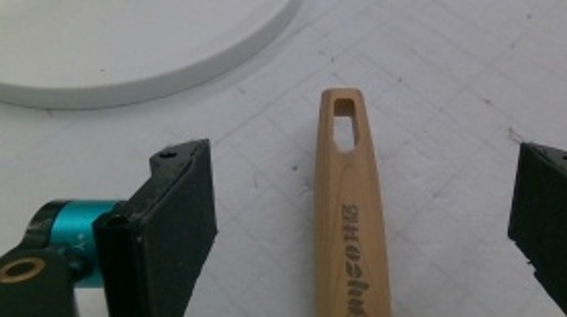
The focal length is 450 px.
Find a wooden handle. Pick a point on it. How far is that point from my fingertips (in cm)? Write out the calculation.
Where the fingertips would meet: pixel (357, 176), depth ≈ 11.4 cm
Wooden handle: pixel (353, 303), depth ≈ 13.2 cm
Forward = object depth - fingertip depth = 13.2 - 11.4 = 1.8 cm
Right of the fingertips ≈ 0.0 cm
Down from the fingertips ≈ 3.9 cm
Total distance = √(forward² + right² + down²) = √(1.8² + 0.0² + 3.9²) = 4.3 cm
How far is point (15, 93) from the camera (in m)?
0.188
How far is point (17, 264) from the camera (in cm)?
6.5
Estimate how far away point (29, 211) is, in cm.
16.7
